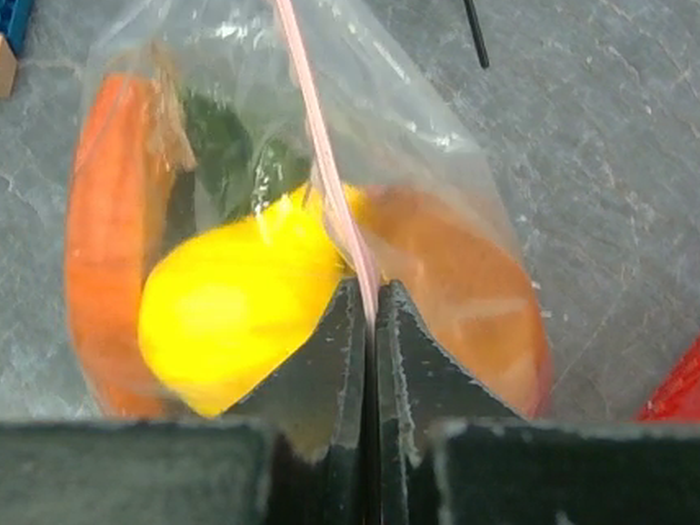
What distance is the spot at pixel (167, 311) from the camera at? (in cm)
around 20.2 centimeters
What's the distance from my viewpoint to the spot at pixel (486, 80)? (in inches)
around 20.2 inches
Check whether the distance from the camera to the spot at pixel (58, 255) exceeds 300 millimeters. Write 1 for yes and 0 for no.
1
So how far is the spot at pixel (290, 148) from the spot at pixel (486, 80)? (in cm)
around 35.1 centimeters
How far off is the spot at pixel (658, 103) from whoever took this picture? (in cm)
around 52.0 centimeters
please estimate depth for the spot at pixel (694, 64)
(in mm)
around 539 millimeters
